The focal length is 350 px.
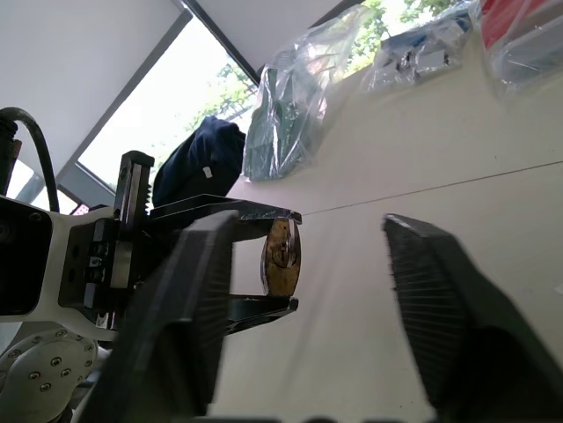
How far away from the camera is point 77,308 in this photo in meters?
0.152

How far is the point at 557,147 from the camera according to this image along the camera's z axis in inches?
8.98

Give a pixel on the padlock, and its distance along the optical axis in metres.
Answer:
(281,256), 0.127 metres

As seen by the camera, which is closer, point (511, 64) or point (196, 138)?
point (511, 64)

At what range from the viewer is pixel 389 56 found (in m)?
0.475

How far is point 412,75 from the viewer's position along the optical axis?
0.430m

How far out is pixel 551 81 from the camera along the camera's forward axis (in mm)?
267

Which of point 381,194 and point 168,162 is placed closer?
point 381,194

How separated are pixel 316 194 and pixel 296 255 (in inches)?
12.56

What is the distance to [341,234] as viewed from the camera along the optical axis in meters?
0.342

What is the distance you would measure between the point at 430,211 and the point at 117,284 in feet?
0.760

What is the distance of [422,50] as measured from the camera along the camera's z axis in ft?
1.425

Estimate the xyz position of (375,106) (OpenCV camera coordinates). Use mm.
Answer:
(136, -144, 475)

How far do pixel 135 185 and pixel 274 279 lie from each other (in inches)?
3.15

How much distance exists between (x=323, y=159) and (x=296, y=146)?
8.3 centimetres

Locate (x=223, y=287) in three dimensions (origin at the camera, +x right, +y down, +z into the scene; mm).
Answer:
(-12, 18, 81)

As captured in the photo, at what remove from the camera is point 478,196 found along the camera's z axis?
0.250m
